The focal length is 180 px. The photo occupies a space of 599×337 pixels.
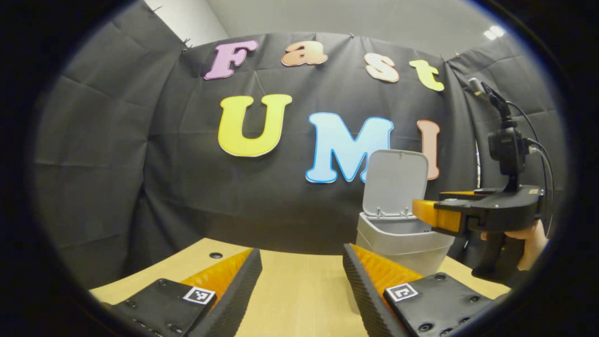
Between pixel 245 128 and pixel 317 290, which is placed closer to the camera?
pixel 317 290

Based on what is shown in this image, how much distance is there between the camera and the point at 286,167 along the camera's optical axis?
29.63 inches

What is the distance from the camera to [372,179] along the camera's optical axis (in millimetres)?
472

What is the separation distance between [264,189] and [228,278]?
66.8 cm

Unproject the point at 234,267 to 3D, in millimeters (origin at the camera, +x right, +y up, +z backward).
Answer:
(-46, -79, -102)

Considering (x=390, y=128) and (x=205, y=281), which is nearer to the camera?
(x=205, y=281)

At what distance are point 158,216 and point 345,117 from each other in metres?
1.138

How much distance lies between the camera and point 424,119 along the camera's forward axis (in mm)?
724

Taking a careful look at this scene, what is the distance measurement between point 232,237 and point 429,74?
1.573 meters

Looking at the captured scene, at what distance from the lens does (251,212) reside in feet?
2.435

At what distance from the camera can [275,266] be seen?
0.602m

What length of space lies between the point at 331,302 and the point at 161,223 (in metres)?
0.935

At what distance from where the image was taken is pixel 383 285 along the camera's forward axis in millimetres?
70

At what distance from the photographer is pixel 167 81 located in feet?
2.550

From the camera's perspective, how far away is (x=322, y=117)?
761 mm

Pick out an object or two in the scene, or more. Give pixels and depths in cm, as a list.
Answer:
- bin (404, 241): 27.3 cm

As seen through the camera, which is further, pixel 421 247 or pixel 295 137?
pixel 295 137

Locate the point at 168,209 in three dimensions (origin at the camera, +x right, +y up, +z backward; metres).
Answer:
(-0.698, -0.247, -0.742)
